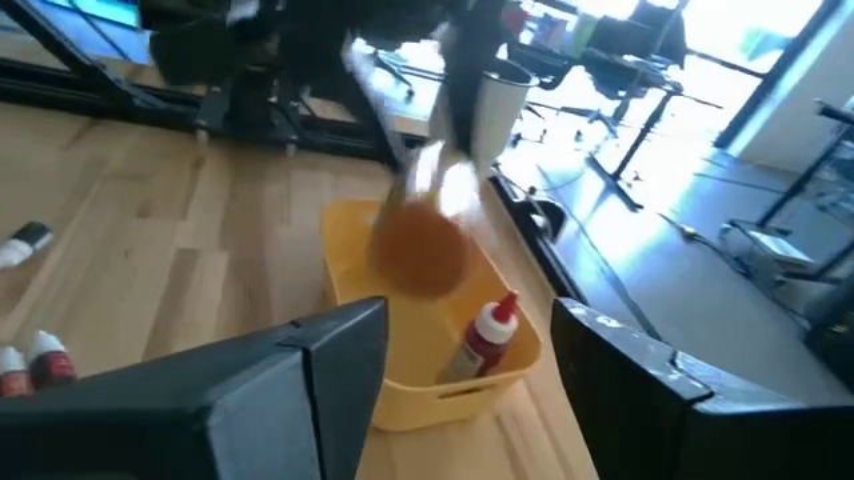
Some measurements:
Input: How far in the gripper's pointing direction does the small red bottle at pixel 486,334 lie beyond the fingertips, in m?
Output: 0.170 metres
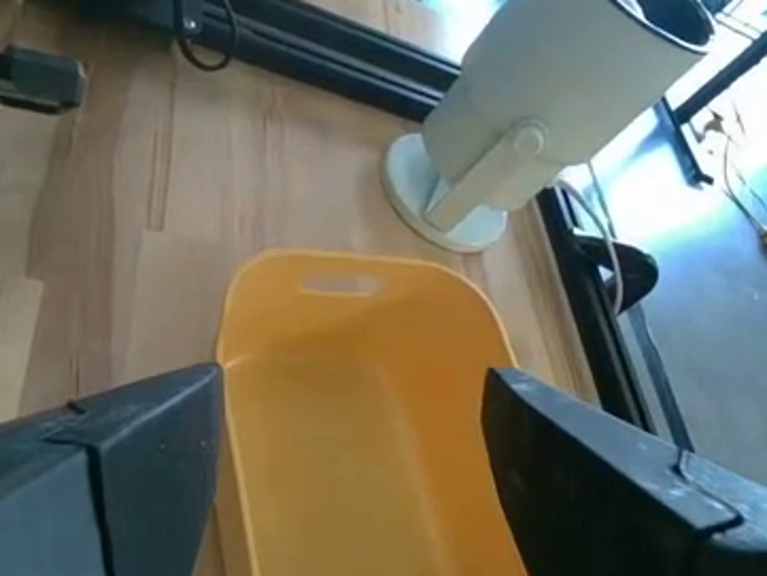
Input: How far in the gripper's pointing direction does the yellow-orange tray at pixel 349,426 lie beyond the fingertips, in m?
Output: 0.215 metres
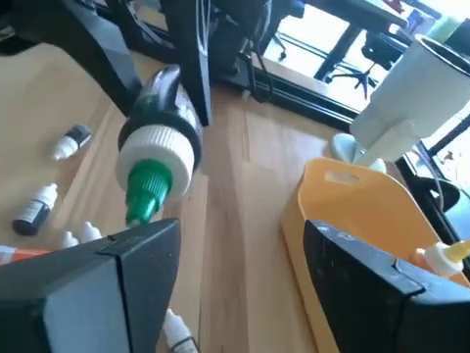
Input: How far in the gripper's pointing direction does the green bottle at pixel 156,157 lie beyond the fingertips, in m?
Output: 0.008 metres
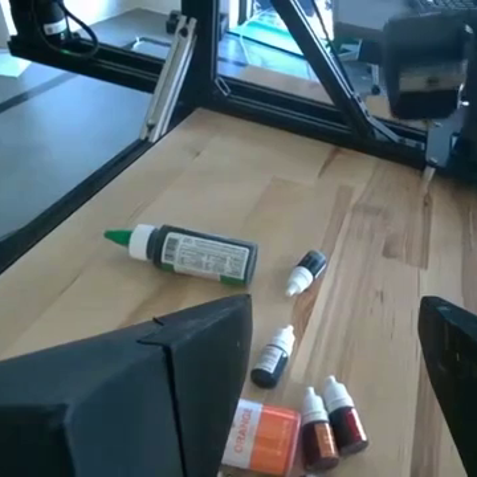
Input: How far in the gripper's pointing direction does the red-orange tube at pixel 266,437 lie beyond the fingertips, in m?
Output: 0.079 metres
